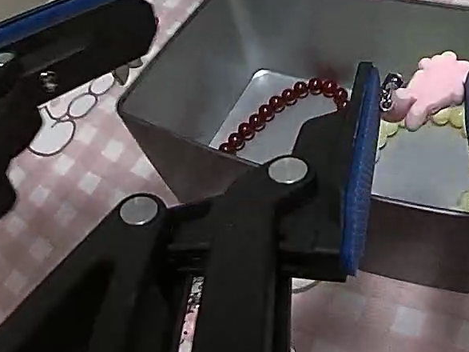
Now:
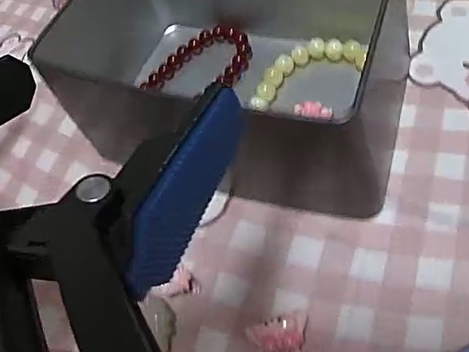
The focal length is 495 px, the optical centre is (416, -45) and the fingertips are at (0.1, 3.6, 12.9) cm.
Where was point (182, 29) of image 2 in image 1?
[273, 76]
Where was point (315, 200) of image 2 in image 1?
[418, 272]
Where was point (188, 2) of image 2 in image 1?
[282, 45]
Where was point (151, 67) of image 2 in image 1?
[232, 123]
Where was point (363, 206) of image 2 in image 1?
out of view
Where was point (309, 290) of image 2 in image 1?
out of view
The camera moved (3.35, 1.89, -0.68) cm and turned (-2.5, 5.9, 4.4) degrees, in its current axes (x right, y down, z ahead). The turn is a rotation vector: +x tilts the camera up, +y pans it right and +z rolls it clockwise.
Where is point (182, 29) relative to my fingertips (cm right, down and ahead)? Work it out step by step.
Match in image 1: (273, 76)
Lens distortion: too large to triangulate
Depth ≈ 25.4 cm
Right of the camera ≈ -13.2 cm
Down from the camera ≈ 4.1 cm
From the fingertips = (right, down, depth) - fingertips = (-13.2, 4.1, 25.4) - (0.1, 3.6, 12.9) = (-13.3, 0.5, 12.5) cm
Between the fingers? no
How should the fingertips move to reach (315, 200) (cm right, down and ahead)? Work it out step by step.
Match in image 1: (418, 272)
Lens distortion: too large to triangulate
Depth ≈ 16.4 cm
Right of the camera ≈ -3.8 cm
Down from the camera ≈ 9.0 cm
From the fingertips = (right, down, depth) - fingertips = (-3.8, 9.0, 16.4) - (0.1, 3.6, 12.9) = (-3.9, 5.4, 3.5) cm
Between the fingers? no
